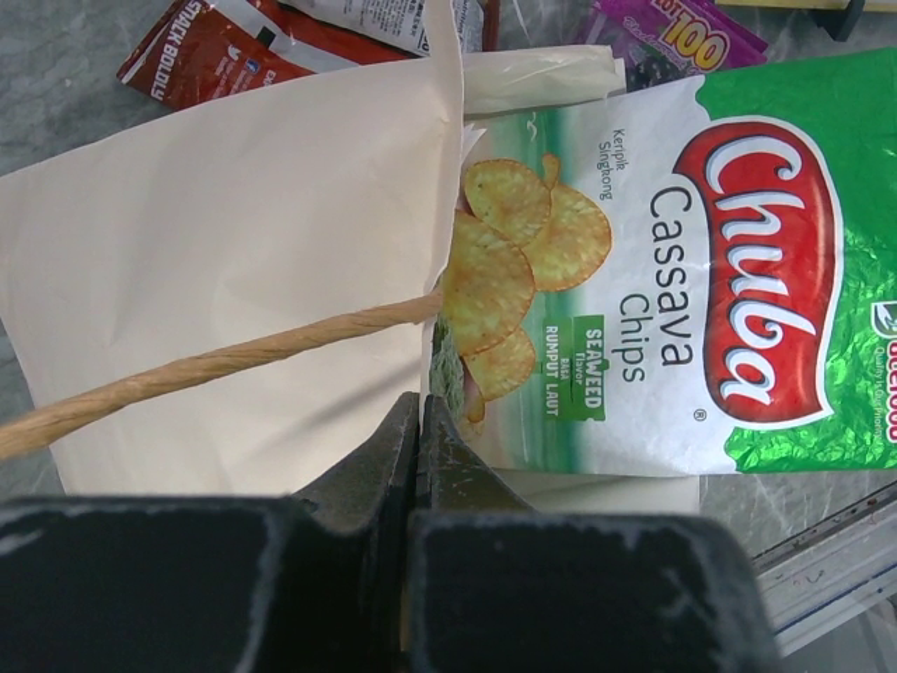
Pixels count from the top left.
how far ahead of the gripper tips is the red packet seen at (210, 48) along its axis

The red packet seen at (210, 48) is 0.276 metres ahead.

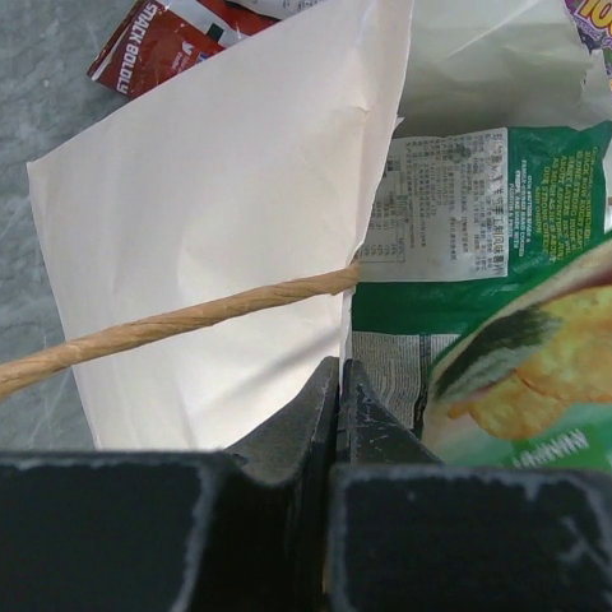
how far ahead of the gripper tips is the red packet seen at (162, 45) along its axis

The red packet seen at (162, 45) is 0.283 metres ahead.

